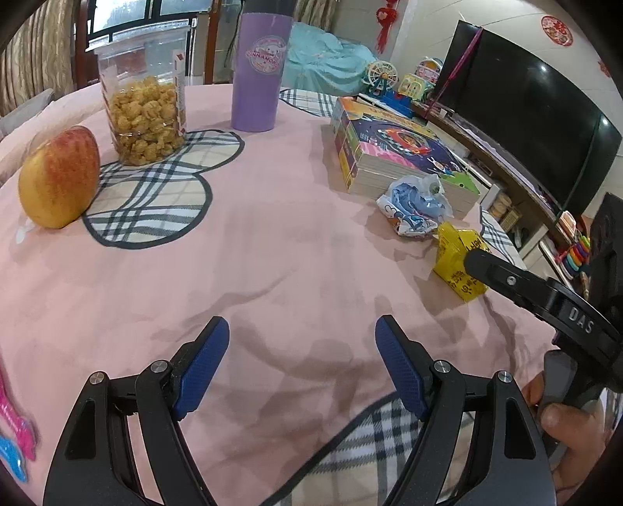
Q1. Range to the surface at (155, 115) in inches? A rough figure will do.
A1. I'd estimate 7 inches.

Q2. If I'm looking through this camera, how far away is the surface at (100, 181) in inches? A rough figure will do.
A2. Approximately 7 inches.

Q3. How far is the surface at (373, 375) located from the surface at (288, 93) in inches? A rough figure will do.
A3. About 20 inches, straight-line.

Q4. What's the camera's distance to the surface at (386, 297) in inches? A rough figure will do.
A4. 6 inches, roughly.

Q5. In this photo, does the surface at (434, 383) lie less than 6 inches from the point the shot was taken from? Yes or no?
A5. yes

